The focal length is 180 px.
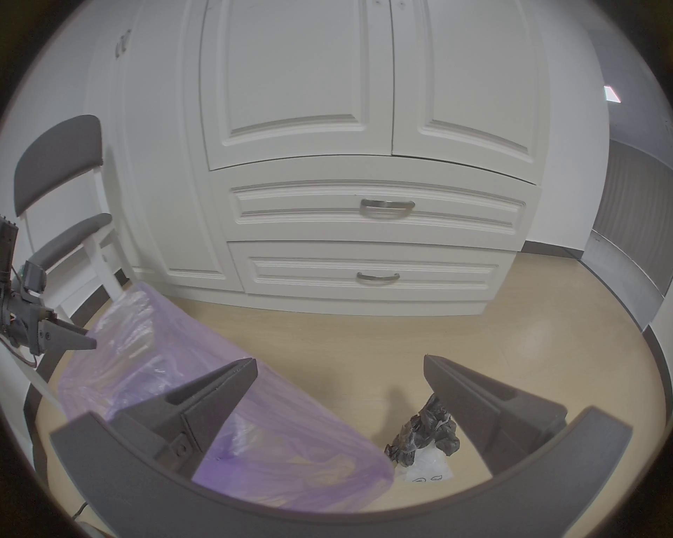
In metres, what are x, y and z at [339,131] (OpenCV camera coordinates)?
(0.006, -0.254, 0.285)

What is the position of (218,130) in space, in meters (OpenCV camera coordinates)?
(-0.250, -0.296, 0.283)

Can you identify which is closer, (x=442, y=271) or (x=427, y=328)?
(x=442, y=271)

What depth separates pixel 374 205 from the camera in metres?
0.340

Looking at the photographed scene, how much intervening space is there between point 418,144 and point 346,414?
1.844ft

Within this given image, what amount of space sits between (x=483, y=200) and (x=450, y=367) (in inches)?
16.19

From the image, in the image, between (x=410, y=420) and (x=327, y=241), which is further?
(x=327, y=241)

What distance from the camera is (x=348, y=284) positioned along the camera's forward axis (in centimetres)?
48.4

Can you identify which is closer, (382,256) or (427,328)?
(382,256)

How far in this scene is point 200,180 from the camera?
34.5cm

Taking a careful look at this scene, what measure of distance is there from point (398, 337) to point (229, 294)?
559 mm

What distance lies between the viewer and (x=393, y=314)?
0.544 m

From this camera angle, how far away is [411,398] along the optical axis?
0.343 metres

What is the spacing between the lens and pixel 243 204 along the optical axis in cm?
37.2

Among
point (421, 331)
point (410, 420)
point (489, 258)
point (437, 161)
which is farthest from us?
point (421, 331)

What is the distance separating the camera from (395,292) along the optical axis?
0.483 m

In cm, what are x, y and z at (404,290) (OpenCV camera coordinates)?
(18.5, 5.7, 47.6)

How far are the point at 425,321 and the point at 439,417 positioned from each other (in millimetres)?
368

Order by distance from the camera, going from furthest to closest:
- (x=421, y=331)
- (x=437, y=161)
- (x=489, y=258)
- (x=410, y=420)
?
(x=421, y=331)
(x=489, y=258)
(x=437, y=161)
(x=410, y=420)

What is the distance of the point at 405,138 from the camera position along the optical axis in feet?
0.914

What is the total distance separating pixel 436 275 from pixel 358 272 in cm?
20.6

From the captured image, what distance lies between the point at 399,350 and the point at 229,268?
53.7 cm

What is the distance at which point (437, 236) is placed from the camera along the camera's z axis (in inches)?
14.64
